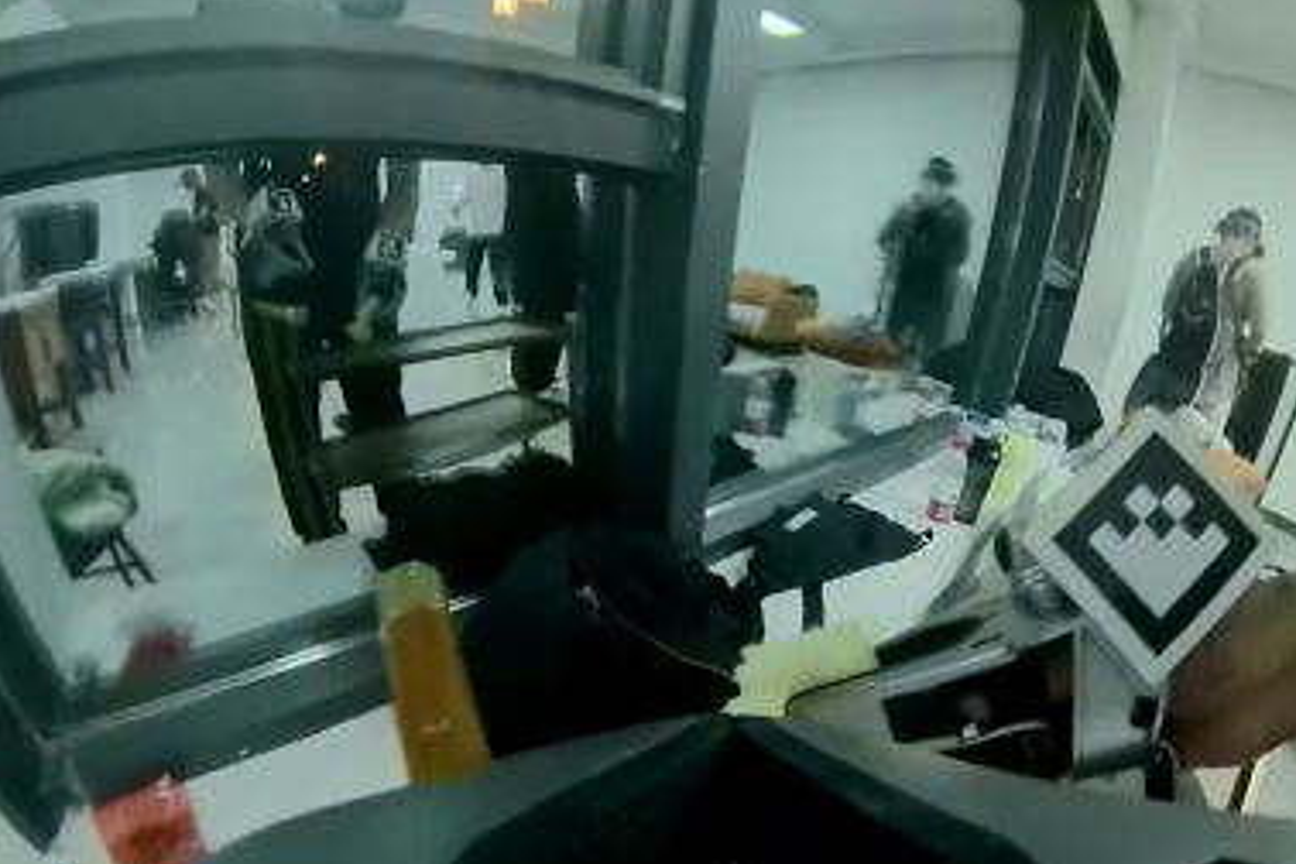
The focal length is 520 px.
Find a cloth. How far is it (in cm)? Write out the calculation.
Location: (793, 670)
Edge pixels: (740, 688), (876, 652)
Size in the image = sqrt((876 - 740)^2 + (688 - 652)^2) = 141 px
Real size: about 6.2 cm
Distance from the camera = focal length * real size / size in the image = 520 * 6.2 / 141 = 22.9 cm
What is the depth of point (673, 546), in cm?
69.1
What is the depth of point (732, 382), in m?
1.448
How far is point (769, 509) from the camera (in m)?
1.026
